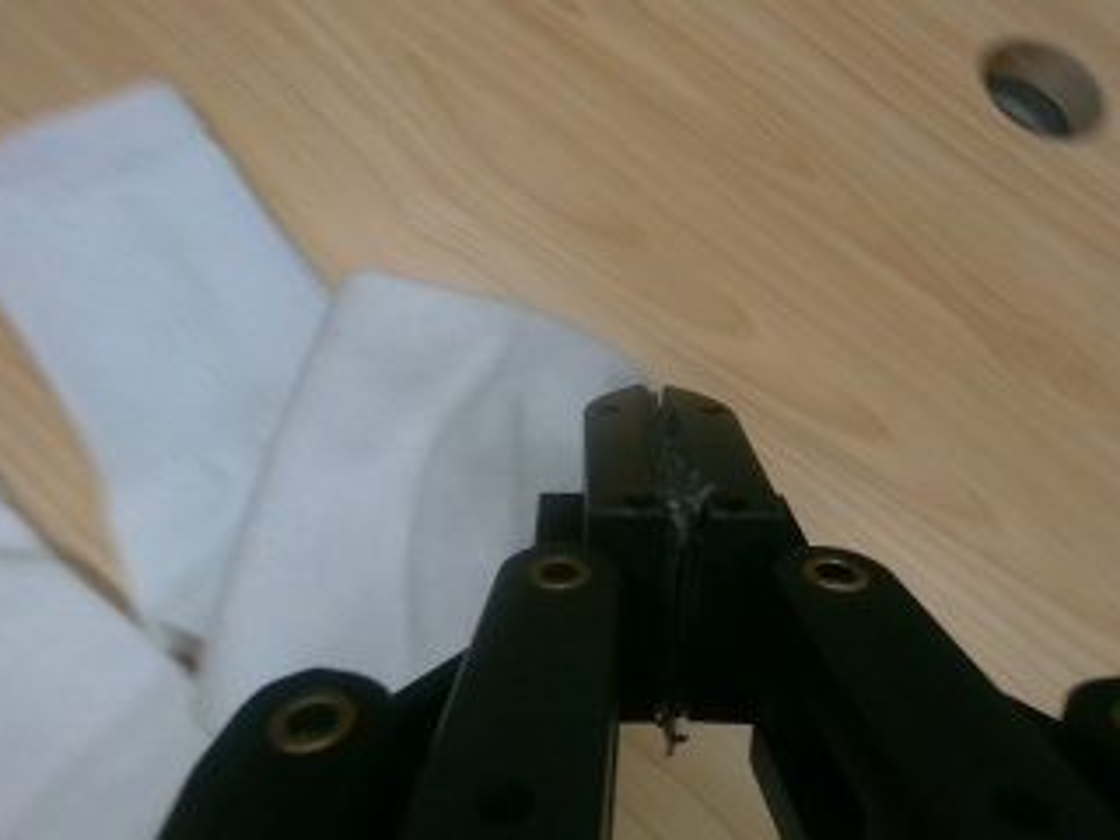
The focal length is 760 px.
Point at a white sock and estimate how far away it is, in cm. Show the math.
Pixel: (162, 295)
Edges: (65, 405), (313, 276)
Size in pixels = sqrt((313 - 65)^2 + (405 - 276)^2) = 280 px
Actual size: about 7.0 cm
Distance = focal length * actual size / size in pixels = 760 * 7.0 / 280 = 19.0 cm
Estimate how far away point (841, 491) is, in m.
0.21
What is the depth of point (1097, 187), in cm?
26.7
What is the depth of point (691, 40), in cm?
26.6
